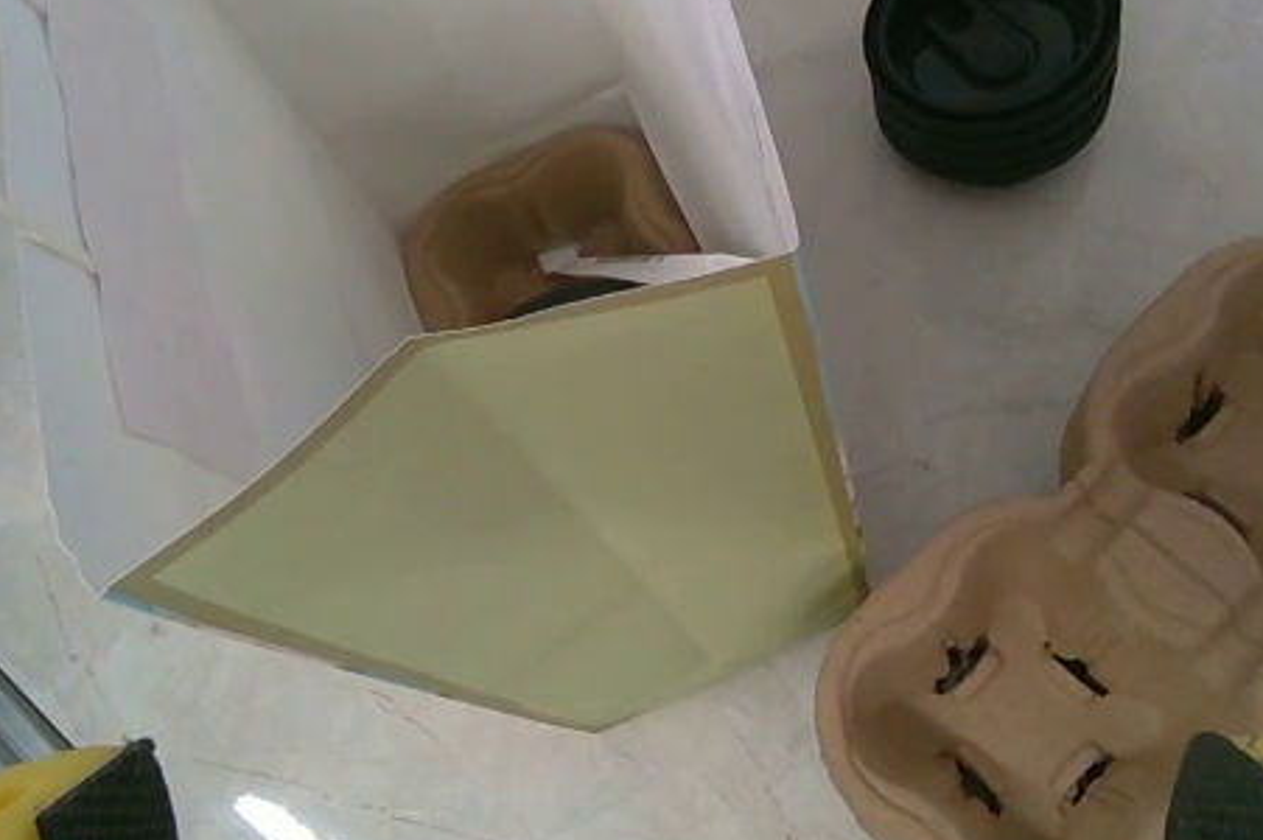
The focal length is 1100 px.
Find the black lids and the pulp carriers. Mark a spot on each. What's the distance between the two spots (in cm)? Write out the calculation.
Black lids: at (992, 51), depth ≈ 41.0 cm
Pulp carriers: at (1169, 606), depth ≈ 28.7 cm
Offset across the image ≈ 18.3 cm
Depth offset = 41.0 - 28.7 = 12.3 cm
Total distance = √(offset across the image² + depth offset²) = √(18.3² + 12.3²) = 22.0 cm
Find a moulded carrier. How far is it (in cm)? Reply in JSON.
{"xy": [539, 225], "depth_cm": 45.1}
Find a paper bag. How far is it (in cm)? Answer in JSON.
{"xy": [331, 130], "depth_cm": 38.2}
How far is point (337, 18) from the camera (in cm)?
33.5
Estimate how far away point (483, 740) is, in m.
0.401
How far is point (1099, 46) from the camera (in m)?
0.378
